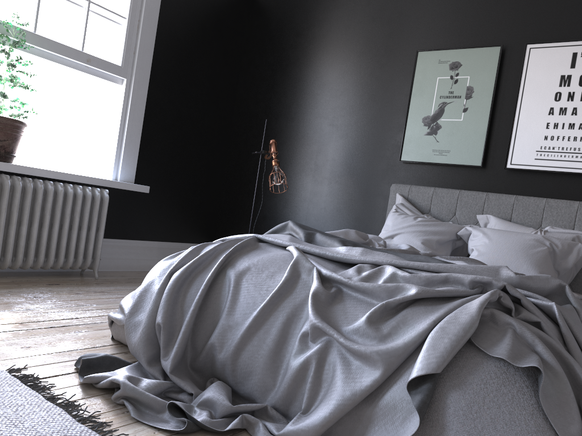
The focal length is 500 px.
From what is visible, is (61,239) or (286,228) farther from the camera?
(61,239)

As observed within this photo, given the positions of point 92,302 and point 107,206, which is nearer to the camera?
point 92,302

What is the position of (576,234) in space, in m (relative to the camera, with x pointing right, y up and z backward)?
(2.16, -0.05, -3.81)

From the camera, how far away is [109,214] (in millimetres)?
5048

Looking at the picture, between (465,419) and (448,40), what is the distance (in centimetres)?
401

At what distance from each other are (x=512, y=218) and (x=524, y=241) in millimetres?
579

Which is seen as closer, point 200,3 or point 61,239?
point 61,239

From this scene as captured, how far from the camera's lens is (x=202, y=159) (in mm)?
5950

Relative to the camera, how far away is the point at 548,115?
4.13 m

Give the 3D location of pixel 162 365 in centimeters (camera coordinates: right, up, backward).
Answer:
(-57, -61, -221)

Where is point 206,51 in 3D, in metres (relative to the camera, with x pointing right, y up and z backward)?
(-0.97, 2.02, -5.76)

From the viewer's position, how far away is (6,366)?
2228 millimetres

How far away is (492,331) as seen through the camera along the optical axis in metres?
1.79

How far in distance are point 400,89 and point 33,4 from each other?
10.9 ft

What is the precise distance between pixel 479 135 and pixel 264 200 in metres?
2.48

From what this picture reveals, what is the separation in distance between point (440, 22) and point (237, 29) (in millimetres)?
2495

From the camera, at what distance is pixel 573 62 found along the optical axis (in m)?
4.05

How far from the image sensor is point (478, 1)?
180 inches

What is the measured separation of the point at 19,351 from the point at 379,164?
3.62 m

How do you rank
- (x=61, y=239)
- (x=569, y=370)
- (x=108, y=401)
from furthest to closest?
(x=61, y=239) > (x=108, y=401) > (x=569, y=370)

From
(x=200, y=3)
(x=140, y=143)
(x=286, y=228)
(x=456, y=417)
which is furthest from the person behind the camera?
(x=200, y=3)

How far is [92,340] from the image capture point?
2.79 metres

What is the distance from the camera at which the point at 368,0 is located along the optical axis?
17.2 feet
